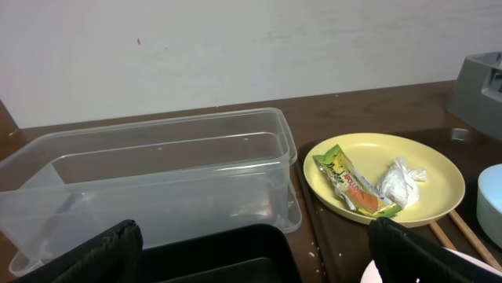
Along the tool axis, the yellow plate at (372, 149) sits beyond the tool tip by 27.4 cm.
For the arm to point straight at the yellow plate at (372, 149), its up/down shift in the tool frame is 10.9 cm down.
